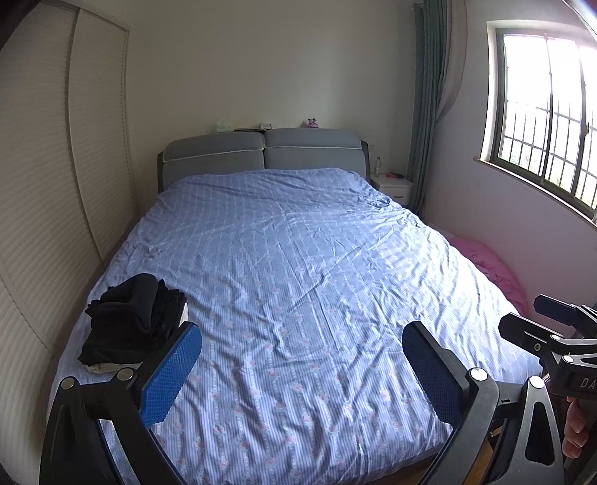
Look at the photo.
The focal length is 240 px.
> Is the camera closer to the grey headboard near (x=265, y=152) than to the white nightstand near (x=395, y=186)? True or false?
True
> From this vantage point, how far off is the spot at (x=275, y=178), in cm?
~176 cm
> distance camera the spot at (x=404, y=421)
Give it in cm.
~42 cm
